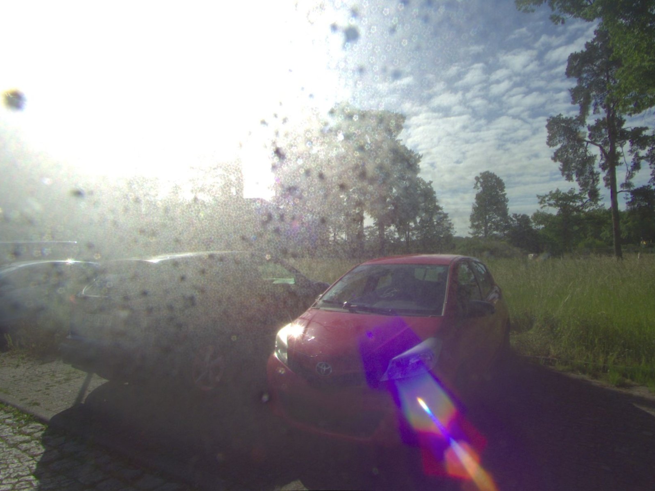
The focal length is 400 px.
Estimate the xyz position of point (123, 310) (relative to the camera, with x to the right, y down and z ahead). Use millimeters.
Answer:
(-2041, 622, 3986)

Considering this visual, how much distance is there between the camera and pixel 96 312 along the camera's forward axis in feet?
13.7

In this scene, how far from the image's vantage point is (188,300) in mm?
4188

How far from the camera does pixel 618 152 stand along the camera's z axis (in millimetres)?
38761

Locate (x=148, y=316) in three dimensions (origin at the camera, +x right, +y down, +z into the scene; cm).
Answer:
(-176, 67, 393)

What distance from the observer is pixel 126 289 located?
407cm

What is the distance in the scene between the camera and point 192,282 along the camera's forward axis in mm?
4324

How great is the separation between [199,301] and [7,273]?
6.72 m

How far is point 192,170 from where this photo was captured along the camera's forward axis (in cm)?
7033

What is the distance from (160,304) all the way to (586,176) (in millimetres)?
45531

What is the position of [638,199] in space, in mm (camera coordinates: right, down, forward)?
(26459, -3747, 34463)

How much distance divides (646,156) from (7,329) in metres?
46.2

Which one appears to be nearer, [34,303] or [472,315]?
[472,315]

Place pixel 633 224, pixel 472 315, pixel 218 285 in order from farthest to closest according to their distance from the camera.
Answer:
pixel 633 224, pixel 218 285, pixel 472 315

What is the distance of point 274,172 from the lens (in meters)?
50.5

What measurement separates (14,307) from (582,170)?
45.7 m

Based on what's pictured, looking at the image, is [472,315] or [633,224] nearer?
[472,315]

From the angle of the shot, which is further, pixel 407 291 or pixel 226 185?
pixel 226 185

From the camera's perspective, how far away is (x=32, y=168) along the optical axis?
31.2m

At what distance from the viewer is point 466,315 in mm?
3622

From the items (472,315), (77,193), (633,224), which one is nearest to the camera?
(472,315)

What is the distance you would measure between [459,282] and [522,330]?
12.2 feet

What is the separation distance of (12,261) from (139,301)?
7.27 m
